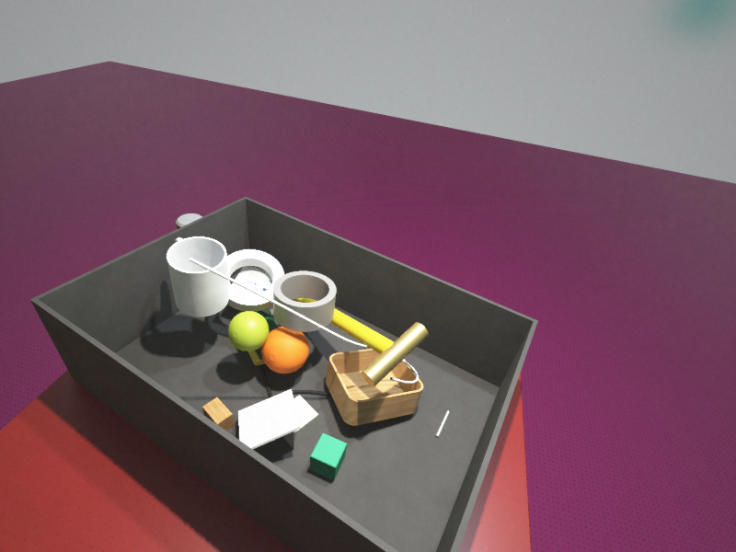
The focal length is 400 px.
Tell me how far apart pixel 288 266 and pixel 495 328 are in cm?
43.9

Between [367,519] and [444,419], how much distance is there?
198 millimetres

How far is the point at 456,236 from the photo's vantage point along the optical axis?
281.0 cm

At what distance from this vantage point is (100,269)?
0.600 metres

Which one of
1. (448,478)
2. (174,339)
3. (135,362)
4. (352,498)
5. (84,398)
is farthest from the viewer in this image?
(174,339)

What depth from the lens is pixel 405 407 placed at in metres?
0.621

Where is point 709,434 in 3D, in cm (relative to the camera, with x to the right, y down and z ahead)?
(148.2, 68.8, 173.7)

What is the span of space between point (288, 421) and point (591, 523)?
1.380 metres

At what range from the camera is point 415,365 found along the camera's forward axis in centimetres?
73.8

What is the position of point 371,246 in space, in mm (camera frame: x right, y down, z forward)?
(21, -194, 2595)

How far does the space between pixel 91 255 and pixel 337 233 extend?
1.407m

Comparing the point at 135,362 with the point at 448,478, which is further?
the point at 135,362

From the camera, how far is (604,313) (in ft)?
7.618

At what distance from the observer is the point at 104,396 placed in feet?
1.943

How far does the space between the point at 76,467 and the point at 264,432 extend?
0.253 metres

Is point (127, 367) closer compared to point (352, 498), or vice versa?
point (127, 367)

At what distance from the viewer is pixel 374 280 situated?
0.745 m

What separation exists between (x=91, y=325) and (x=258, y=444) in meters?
0.334

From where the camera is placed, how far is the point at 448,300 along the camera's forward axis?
68.1cm

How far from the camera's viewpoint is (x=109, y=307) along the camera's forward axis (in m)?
0.638

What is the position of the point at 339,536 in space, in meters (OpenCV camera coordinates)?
(-0.028, 0.255, 0.391)

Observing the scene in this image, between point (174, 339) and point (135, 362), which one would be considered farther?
point (174, 339)

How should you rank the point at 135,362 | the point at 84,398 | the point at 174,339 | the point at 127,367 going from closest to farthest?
the point at 127,367 < the point at 84,398 < the point at 135,362 < the point at 174,339
